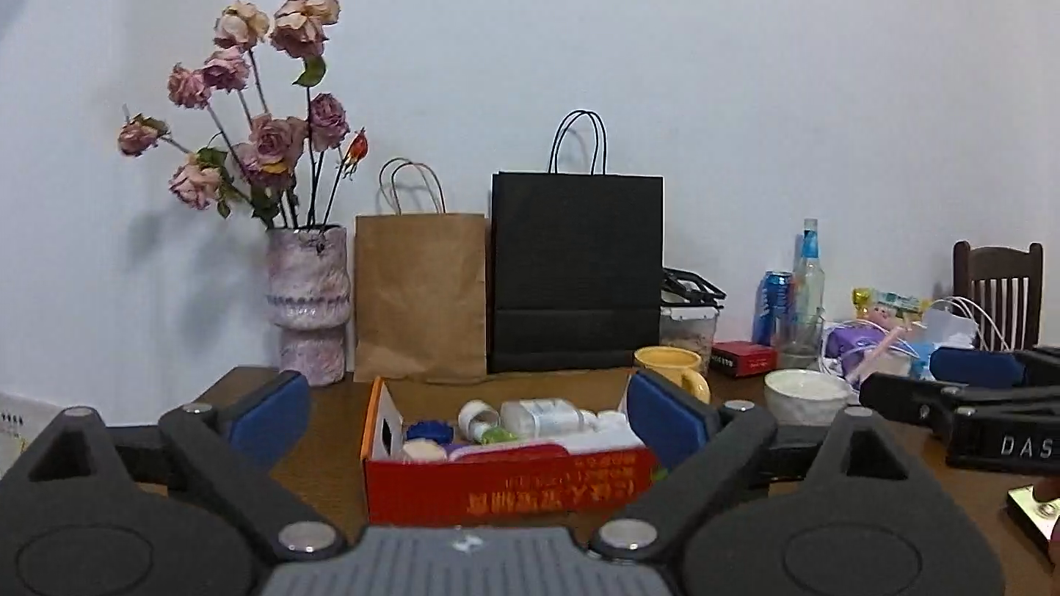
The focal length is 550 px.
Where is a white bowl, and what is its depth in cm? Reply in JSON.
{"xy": [801, 395], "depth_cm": 54.3}
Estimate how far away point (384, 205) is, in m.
0.888
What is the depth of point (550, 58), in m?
0.874
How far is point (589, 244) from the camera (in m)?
0.789
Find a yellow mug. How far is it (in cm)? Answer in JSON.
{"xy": [678, 360], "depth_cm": 70.7}
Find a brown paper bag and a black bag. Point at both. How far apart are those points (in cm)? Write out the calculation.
Brown paper bag: at (418, 263), depth ≈ 83.8 cm
Black bag: at (576, 244), depth ≈ 79.0 cm
Difference in the image plane ≈ 23.6 cm
Depth difference = 83.8 - 79.0 = 4.8 cm
Straight-line distance = √(difference in the image plane² + depth difference²) = √(23.6² + 4.8²) = 24.1 cm
